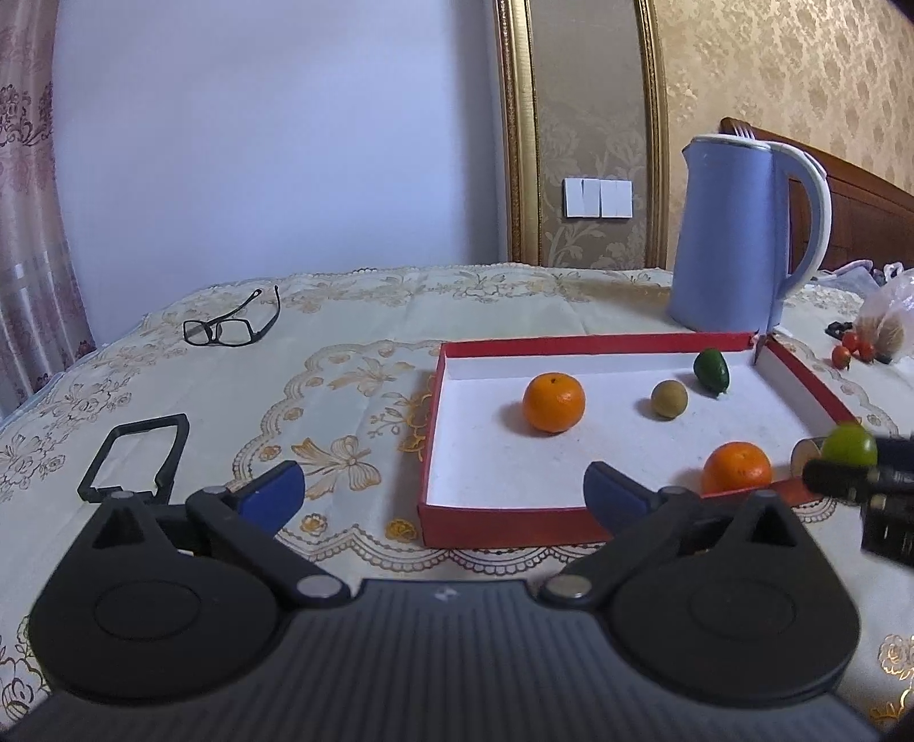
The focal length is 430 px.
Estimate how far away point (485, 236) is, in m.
1.00
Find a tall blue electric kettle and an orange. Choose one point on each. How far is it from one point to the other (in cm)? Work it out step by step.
Tall blue electric kettle: at (731, 279), depth ≈ 38.9 cm
Orange: at (553, 398), depth ≈ 27.8 cm
Gap across the image ≈ 27.1 cm
Depth gap = 38.9 - 27.8 = 11.1 cm
Straight-line distance = sqrt(gap across the image^2 + depth gap^2) = sqrt(27.1^2 + 11.1^2) = 29.3 cm
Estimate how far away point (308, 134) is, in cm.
86.4
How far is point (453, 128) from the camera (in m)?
0.89
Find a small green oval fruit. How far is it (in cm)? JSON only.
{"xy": [668, 398], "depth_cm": 28.6}
